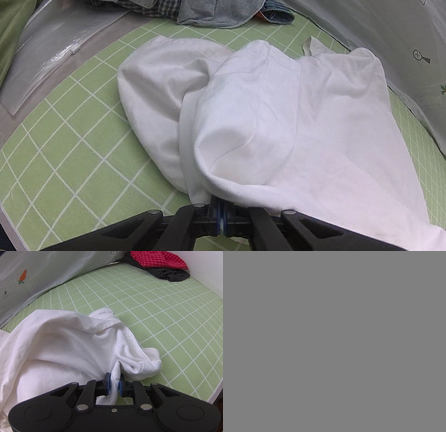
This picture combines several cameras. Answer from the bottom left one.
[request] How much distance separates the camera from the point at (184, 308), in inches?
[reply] About 10.1 inches.
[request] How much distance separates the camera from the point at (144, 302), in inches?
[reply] About 11.0 inches.
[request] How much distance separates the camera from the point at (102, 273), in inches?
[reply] About 16.8 inches.
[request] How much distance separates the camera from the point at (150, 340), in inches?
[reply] About 8.4 inches.
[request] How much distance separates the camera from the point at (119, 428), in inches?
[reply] About 1.5 inches.
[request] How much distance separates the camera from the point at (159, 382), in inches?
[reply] About 6.5 inches.
